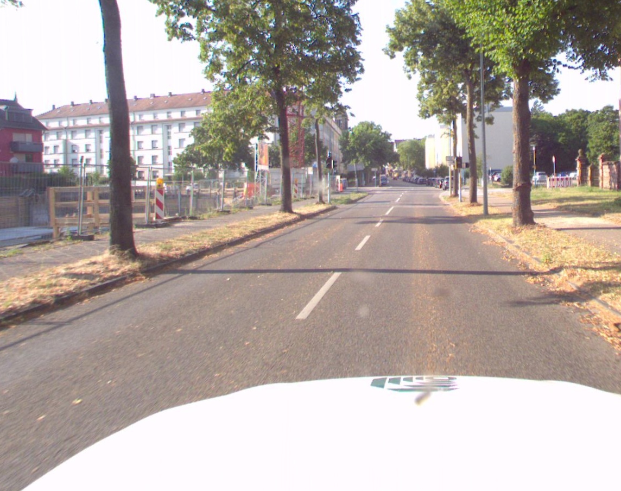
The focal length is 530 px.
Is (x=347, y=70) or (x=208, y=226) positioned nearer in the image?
(x=208, y=226)

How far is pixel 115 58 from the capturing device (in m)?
10.2

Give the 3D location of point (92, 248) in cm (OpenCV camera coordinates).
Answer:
(-479, -1, 1322)

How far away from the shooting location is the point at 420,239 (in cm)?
1344

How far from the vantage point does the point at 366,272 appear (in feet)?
28.9

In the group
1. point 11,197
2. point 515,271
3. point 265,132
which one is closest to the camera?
point 515,271

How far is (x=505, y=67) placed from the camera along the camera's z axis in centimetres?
1375

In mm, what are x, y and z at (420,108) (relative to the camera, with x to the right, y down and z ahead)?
(8560, -10309, 38831)

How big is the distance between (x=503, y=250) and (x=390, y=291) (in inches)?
191

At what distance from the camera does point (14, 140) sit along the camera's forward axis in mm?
79039

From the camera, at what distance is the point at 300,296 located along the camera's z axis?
7.26 meters

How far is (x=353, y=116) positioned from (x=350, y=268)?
19340mm

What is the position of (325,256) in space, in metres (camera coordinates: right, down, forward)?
(0.39, 0.21, 11.12)

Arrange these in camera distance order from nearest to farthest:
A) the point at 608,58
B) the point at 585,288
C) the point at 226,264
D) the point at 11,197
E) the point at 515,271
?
the point at 585,288 → the point at 515,271 → the point at 226,264 → the point at 608,58 → the point at 11,197

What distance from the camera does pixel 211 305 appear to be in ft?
23.5

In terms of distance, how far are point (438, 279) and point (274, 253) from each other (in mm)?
4922

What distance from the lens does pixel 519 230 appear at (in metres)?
13.4

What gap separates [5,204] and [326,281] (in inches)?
2475

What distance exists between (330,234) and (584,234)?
7103 millimetres

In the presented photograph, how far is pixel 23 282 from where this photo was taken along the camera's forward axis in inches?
354

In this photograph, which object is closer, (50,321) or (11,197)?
(50,321)

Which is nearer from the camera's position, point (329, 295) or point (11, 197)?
point (329, 295)

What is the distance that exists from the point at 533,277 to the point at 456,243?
4.73 m
